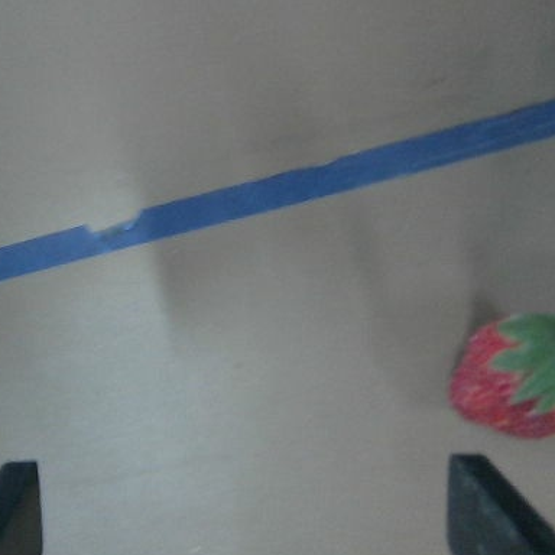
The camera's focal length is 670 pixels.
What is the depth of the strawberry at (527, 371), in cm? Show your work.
Physical span ≈ 3.3 cm
Edge pixels: (500, 429), (554, 316)
Span in pixels = √((554 - 500)² + (429 - 316)²) = 125 px
Distance = focal length × physical span / span in pixels = 670 × 3.3 / 125 = 17.7 cm
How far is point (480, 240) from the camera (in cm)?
19.6
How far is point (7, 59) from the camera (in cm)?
19.7
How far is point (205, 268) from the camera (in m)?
0.202
